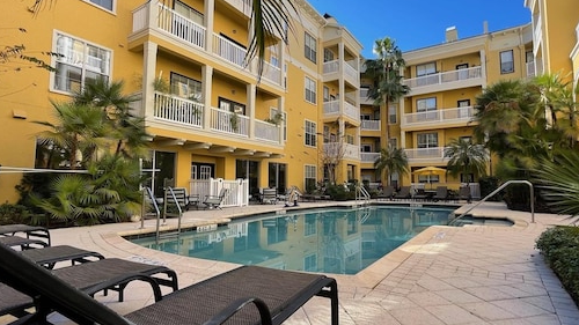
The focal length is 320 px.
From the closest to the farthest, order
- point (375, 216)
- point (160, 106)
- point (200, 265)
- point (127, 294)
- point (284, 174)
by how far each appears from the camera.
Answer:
point (127, 294), point (200, 265), point (160, 106), point (375, 216), point (284, 174)

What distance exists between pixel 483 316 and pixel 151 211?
29.8 feet

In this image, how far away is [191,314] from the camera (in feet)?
6.27

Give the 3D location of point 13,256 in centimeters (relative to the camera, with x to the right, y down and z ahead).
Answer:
(-94, 32, 114)

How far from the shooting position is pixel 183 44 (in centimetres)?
1150

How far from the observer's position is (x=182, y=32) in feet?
38.2

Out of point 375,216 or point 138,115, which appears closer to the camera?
point 138,115

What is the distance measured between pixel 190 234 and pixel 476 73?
23.4m

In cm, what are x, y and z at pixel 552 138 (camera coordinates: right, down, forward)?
(901, -83, 1078)

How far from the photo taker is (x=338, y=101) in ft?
71.2

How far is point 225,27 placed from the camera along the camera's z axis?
15.2 metres

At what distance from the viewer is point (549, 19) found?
43.0ft

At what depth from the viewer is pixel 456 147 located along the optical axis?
19.8 metres

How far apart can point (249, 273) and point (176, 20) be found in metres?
11.1

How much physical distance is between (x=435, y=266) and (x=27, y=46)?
11297 millimetres

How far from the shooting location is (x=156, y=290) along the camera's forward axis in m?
2.44

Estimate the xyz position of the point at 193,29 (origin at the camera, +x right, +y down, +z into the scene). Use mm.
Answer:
(-3502, -4894, 12038)

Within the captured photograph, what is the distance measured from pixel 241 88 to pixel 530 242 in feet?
42.9

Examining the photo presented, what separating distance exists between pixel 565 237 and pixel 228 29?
14917 millimetres

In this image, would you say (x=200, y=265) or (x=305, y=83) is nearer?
(x=200, y=265)

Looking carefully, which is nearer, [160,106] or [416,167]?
[160,106]

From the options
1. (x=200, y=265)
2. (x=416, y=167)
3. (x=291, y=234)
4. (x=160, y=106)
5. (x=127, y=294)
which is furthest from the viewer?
(x=416, y=167)

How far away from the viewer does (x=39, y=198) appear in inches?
310
